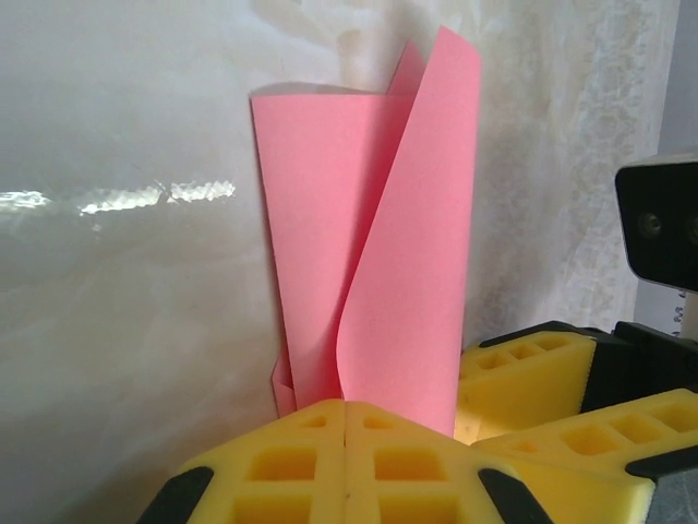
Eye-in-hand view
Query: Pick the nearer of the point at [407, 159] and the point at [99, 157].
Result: the point at [99, 157]
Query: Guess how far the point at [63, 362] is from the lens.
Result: about 0.061 m
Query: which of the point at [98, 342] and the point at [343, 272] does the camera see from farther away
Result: the point at [343, 272]
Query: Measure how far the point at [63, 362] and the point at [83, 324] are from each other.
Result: about 0.006 m
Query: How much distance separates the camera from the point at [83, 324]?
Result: about 0.062 m
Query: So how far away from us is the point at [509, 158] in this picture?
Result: about 0.170 m
